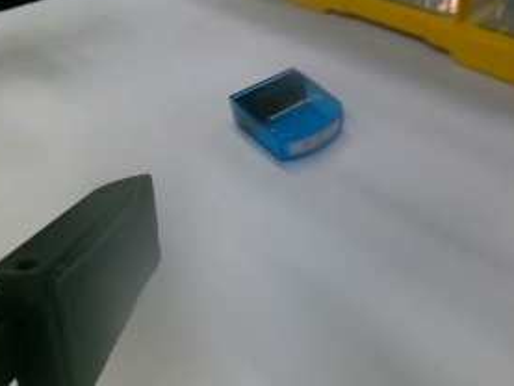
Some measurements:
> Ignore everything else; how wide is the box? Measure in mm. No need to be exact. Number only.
55
